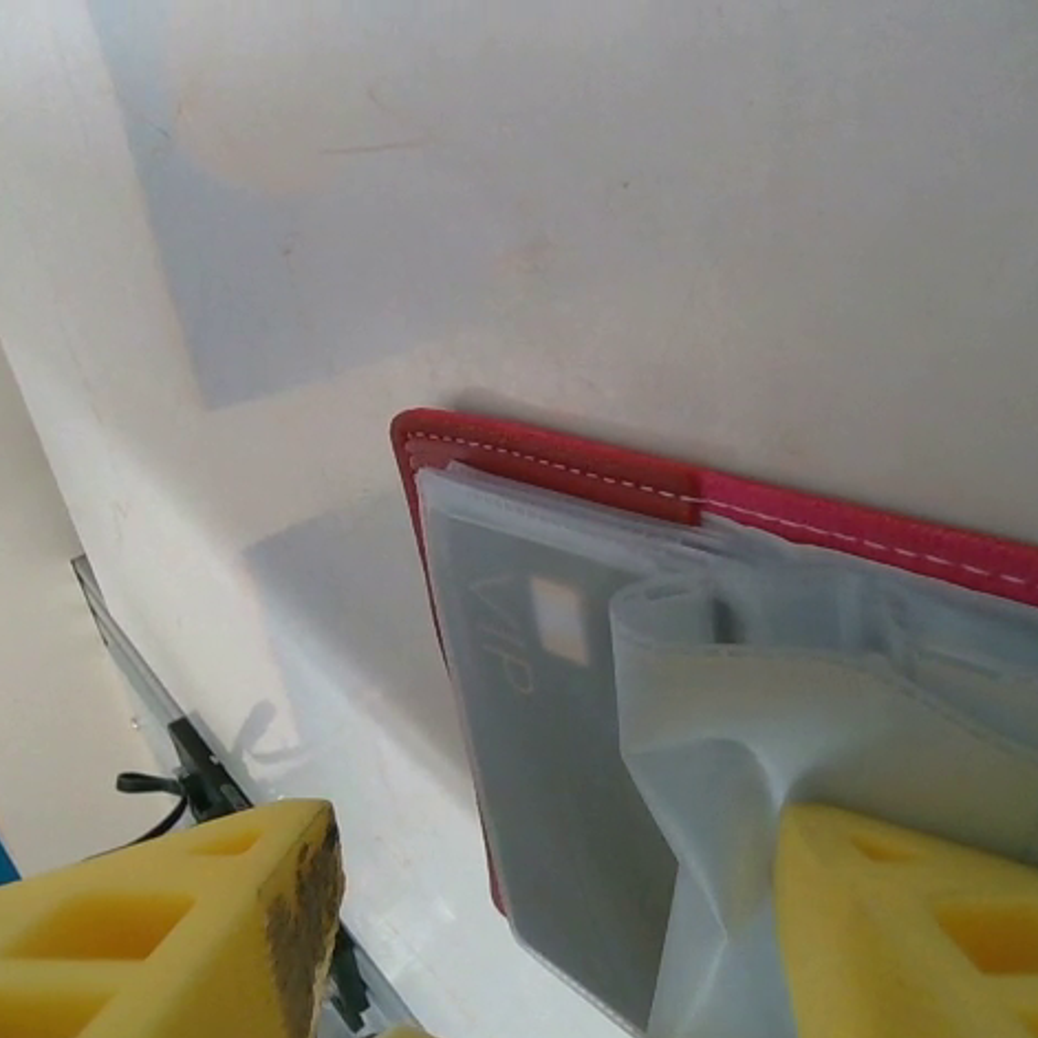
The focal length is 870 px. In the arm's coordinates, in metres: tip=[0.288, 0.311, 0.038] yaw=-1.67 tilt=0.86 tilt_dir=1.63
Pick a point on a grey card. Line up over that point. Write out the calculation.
Grey card: at (547, 706)
Where the gripper would land: (724, 717)
Error right in the image ≈ -0.020 m
Error up in the image ≈ -0.004 m
Image right, in the arm's axes = (cos(yaw), sin(yaw)) = (cos(-1.67), sin(-1.67)) = (-0.099, -0.995)
Image up, in the arm's axes = (-sin(yaw), cos(yaw)) = (0.995, -0.099)
Move = error right × image right + error up × image up = -0.020 × (-0.099, -0.995) + (-0.004) × (0.995, -0.099) = (-0.002, 0.020) m
New position = tip + move = (0.288, 0.311) + (-0.002, 0.020) = (0.286, 0.331) m
Length of the move = √((-0.002)² + 0.020²) = 0.02010 m
Lined up before moving (within 0.02 m)? 0.02010 ≥ 0.02, so no
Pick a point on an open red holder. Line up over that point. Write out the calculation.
Open red holder: at (574, 474)
Where the gripper would land: (724, 717)
Error right in the image ≈ -0.025 m
Error up in the image ≈ 0.026 m
Image right, in the arm's axes = (cos(yaw), sin(yaw)) = (cos(-1.67), sin(-1.67)) = (-0.099, -0.995)
Image up, in the arm's axes = (-sin(yaw), cos(yaw)) = (0.995, -0.099)
Move = error right × image right + error up × image up = -0.025 × (-0.099, -0.995) + 0.026 × (0.995, -0.099) = (0.028, 0.022) m
New position = tip + move = (0.288, 0.311) + (0.028, 0.022) = (0.316, 0.333) m
Length of the move = √(0.028² + 0.022²) = 0.036 m
Lined up before moving (within 0.02 m)? 0.036 ≥ 0.02, so no
